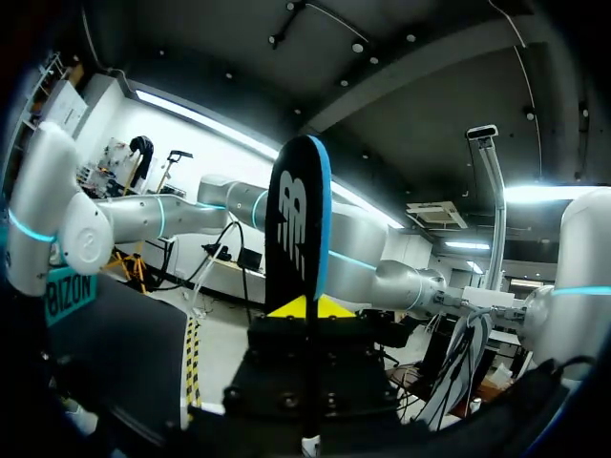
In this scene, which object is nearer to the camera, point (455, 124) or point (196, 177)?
point (455, 124)

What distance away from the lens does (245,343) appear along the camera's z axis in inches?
75.69

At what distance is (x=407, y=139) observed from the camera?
2593 millimetres

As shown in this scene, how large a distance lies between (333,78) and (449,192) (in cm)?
287.6

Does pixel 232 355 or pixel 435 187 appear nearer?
pixel 232 355

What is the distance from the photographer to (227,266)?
241.6cm

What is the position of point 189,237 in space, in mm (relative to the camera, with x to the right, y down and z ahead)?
(-1784, 182, 2604)

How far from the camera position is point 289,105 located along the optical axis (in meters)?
2.764

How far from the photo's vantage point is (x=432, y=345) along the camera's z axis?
0.717 metres

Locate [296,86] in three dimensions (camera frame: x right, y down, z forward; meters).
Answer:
(-0.185, -1.920, 2.310)

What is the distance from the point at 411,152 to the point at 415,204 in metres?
0.990

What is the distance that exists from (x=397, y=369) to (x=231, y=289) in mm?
2764

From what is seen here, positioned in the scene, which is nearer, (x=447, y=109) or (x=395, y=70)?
(x=395, y=70)

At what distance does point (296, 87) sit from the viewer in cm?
232.9

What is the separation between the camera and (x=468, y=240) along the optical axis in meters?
3.483

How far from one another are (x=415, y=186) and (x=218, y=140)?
149.74 inches

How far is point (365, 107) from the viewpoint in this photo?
2331mm

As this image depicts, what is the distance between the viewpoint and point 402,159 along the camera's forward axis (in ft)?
10.171

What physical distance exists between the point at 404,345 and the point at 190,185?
3910 millimetres

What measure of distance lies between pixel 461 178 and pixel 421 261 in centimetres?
240.7

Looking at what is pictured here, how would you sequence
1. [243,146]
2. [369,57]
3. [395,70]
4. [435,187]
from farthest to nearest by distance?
[435,187], [243,146], [369,57], [395,70]

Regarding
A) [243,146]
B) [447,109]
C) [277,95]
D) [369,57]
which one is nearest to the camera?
[369,57]

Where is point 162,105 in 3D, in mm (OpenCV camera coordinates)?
(-2406, -1955, 2184)
